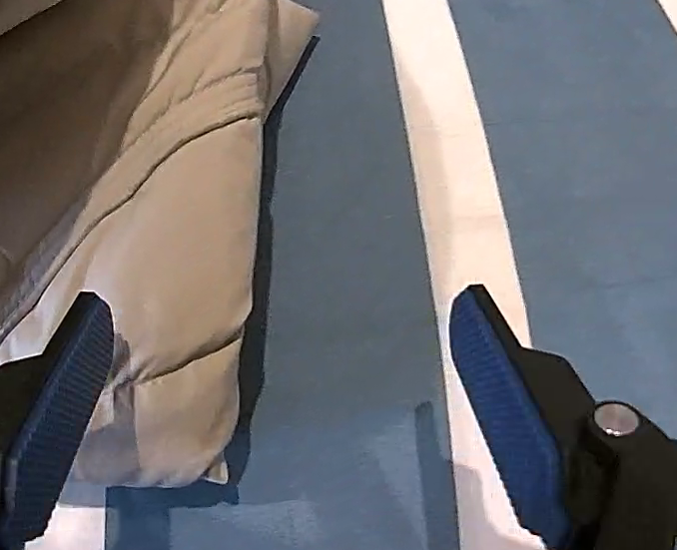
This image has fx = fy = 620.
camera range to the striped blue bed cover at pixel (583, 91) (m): 0.218
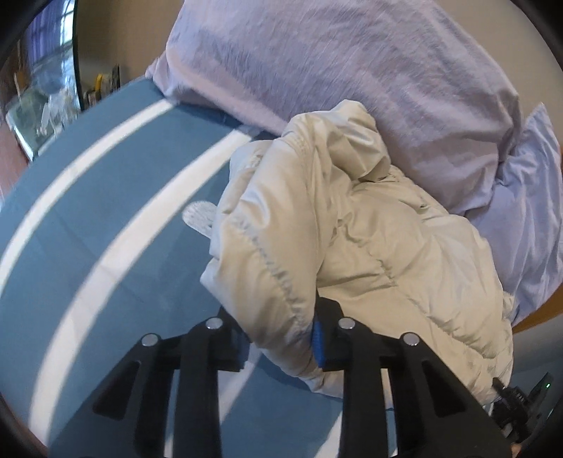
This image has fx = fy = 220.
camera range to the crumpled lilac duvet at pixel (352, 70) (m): 0.191
